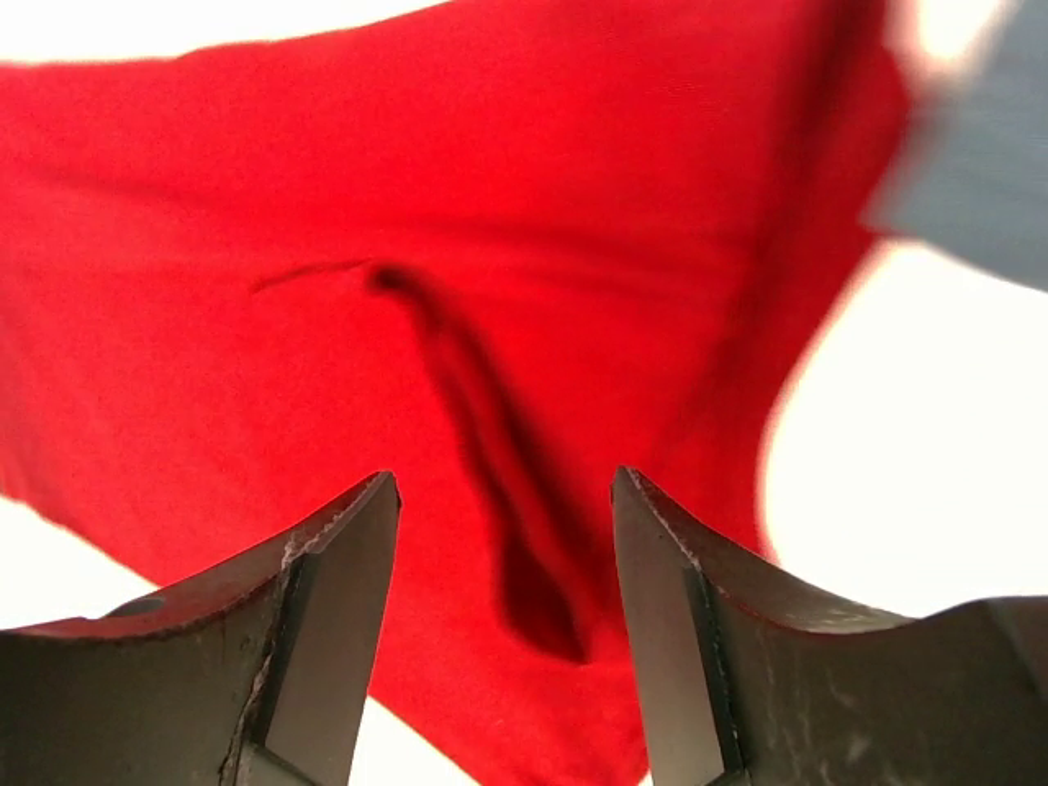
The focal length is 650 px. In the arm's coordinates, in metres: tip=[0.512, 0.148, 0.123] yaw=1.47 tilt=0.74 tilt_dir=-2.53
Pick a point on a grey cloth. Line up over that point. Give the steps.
Grey cloth: at (976, 195)
Spot straight below the gripper: (641, 382)
Offset right in the image ≈ 0.084 m
Offset up in the image ≈ 0.061 m
Image right, in the arm's axes = (cos(yaw), sin(yaw)) = (cos(1.47), sin(1.47)) = (0.101, 0.995)
Image up, in the arm's axes = (-sin(yaw), cos(yaw)) = (-0.995, 0.101)
Move = offset right × image right + offset up × image up = 0.084 × (0.101, 0.995) + 0.061 × (-0.995, 0.101) = (-0.052, 0.090) m
New position = tip + move = (0.512, 0.148) + (-0.052, 0.090) = (0.460, 0.238) m
Length of the move = √((-0.052)² + 0.090²) = 0.104 m
Lined up already (within 0.02 m)? 0.104 ≥ 0.02, so no
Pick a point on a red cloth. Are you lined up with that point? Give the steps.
Red cloth: at (500, 252)
Spot straight below the gripper: (641, 382)
Offset right in the image ≈ -0.051 m
Offset up in the image ≈ 0.041 m
Image right, in the arm's axes = (cos(yaw), sin(yaw)) = (cos(1.47), sin(1.47)) = (0.101, 0.995)
Image up, in the arm's axes = (-sin(yaw), cos(yaw)) = (-0.995, 0.101)
Move = offset right × image right + offset up × image up = -0.051 × (0.101, 0.995) + 0.041 × (-0.995, 0.101) = (-0.046, -0.047) m
New position = tip + move = (0.512, 0.148) + (-0.046, -0.047) = (0.466, 0.101) m
Length of the move = √((-0.046)² + (-0.047)²) = 0.066 m
Lined up (within 0.02 m)? 0.066 ≥ 0.02, so no
